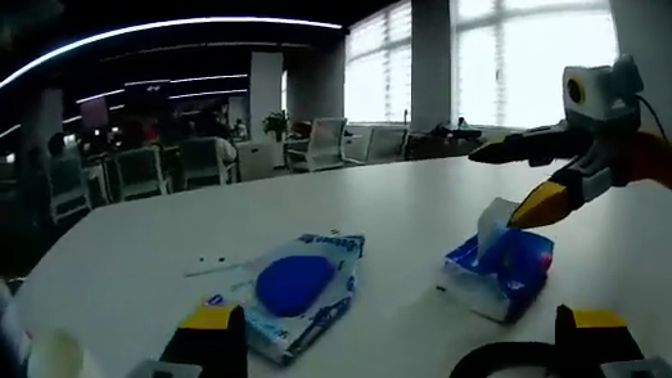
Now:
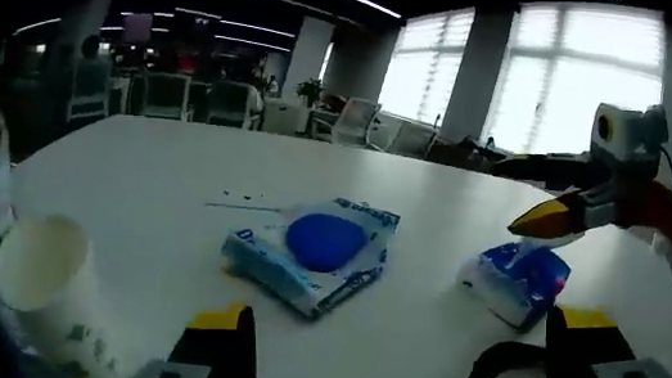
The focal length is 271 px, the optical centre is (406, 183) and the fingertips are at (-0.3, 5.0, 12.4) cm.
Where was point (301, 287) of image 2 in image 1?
[267, 338]
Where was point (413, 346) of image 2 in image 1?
[386, 368]
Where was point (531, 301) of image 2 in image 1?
[508, 292]
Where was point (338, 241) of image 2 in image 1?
[305, 279]
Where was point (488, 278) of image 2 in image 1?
[460, 278]
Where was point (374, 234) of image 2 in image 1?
[341, 263]
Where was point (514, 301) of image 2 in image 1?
[491, 296]
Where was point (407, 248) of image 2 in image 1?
[381, 265]
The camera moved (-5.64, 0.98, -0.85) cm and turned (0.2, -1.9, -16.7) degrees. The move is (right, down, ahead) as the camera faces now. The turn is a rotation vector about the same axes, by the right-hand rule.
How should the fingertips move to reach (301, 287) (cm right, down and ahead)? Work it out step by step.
Same point in image 1: (267, 338)
Lens distortion: too large to triangulate
Estimated depth ≈ 18.9 cm
Right of the camera ≈ -8.1 cm
Down from the camera ≈ 8.1 cm
From the fingertips = (right, down, depth) − fingertips = (-8.1, 8.1, 18.9) − (-0.3, 5.0, 12.4) = (-7.8, 3.1, 6.5) cm
Between the fingers? no
